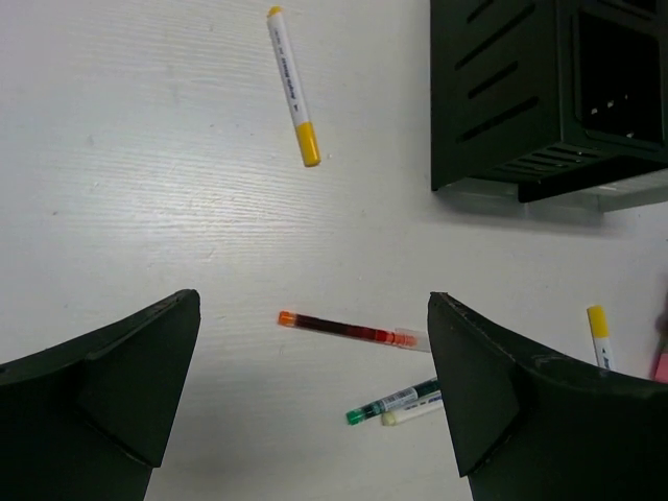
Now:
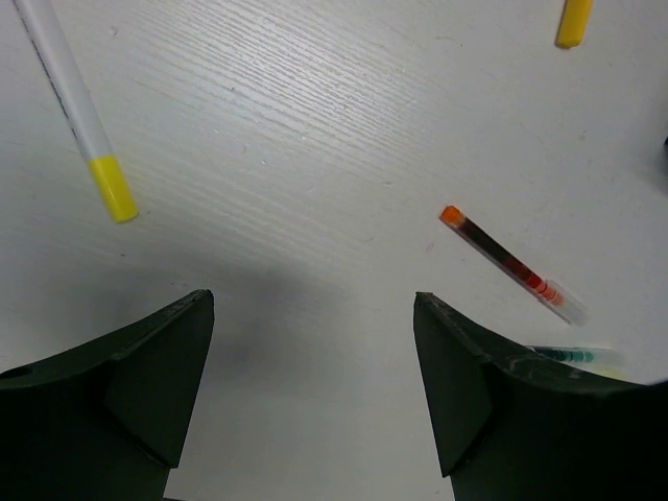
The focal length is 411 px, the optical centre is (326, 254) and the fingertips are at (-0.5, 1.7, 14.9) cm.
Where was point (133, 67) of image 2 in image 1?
out of view
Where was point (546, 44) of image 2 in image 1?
[298, 167]
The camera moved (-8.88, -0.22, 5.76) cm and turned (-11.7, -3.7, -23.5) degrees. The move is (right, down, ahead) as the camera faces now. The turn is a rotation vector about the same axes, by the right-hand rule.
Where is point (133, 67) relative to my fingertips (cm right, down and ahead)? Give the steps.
Same point in image 1: out of view, so can't triangulate
Depth by eye ≈ 18.7 cm
Right of the camera ≈ -8.9 cm
Down from the camera ≈ -8.6 cm
From the fingertips = (right, down, depth) - fingertips = (-8.9, -8.6, 18.7) - (-0.5, 1.7, 14.9) = (-8.4, -10.3, 3.8) cm
Would the fingertips close on that exact spot? no
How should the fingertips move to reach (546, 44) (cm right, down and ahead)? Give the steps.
Same point in image 1: (298, 167)
Lens distortion: small
Without the rotation = (298, 167) rotated by (11.7, 3.7, 23.5) degrees = (380, 78)
Shift in x = 380 - 546 = -166 px
Pixels from centre = 380 - 326 = 54 px
Depth = (focal length × move right - pixels from centre × move ahead) / shift = (411 × (-8.88) - 54 × 5.76) / (-166) = (-3649.68 - 311.04) / (-166) = -3960.72 / (-166) = 23.9 cm
Right of the camera ≈ 13.0 cm
Down from the camera ≈ -12.4 cm
From the fingertips = (right, down, depth) - fingertips = (13.0, -12.4, 23.9) - (-0.5, 1.7, 14.9) = (13.5, -14.1, 9.0) cm
Would the fingertips close on that exact spot? no
